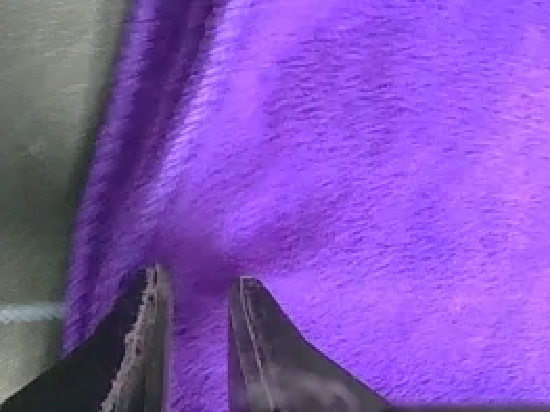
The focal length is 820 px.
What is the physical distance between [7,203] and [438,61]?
0.286 ft

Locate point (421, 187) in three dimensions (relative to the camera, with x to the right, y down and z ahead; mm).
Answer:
(30, -4, 173)

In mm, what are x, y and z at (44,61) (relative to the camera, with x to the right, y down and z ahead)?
(-38, -24, 134)

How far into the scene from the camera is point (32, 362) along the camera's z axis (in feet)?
0.497

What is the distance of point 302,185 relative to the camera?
0.156m

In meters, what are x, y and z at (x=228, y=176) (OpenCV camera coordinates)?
(-0.008, -0.005, 0.147)

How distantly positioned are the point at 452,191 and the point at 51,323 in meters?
0.088

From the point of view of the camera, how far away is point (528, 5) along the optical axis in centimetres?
17.2

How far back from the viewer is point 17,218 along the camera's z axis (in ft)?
0.460

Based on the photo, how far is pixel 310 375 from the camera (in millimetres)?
96

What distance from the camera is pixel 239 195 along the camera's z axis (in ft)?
0.490

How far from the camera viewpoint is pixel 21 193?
139 millimetres

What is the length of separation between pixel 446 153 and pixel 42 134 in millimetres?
84

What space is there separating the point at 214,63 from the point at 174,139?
14 millimetres

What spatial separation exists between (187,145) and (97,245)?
0.025 meters

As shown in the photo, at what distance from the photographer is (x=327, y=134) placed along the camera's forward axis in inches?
6.11

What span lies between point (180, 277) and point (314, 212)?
0.096 feet

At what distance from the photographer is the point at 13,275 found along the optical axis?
14.3 centimetres
